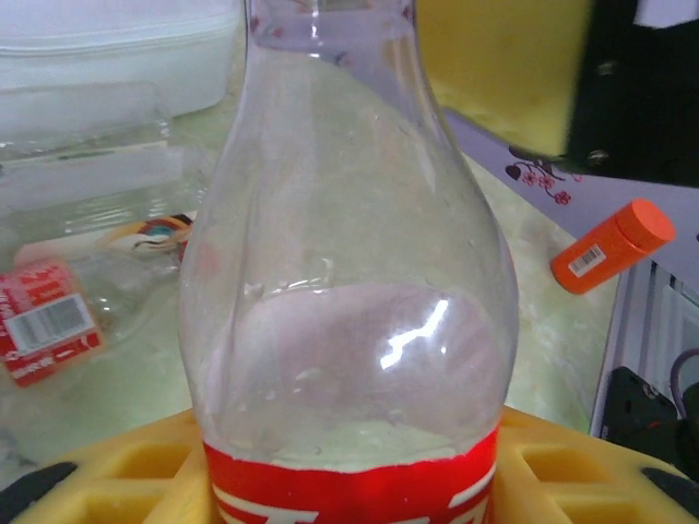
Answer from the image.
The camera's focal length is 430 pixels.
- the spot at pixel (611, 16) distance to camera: 11.7 centimeters
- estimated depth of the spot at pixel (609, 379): 42.3 centimeters
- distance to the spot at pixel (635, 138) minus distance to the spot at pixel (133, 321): -16.1 centimeters
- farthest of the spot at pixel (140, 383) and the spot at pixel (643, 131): the spot at pixel (140, 383)
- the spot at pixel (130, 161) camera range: 29.6 centimeters
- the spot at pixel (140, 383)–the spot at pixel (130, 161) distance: 15.1 centimeters
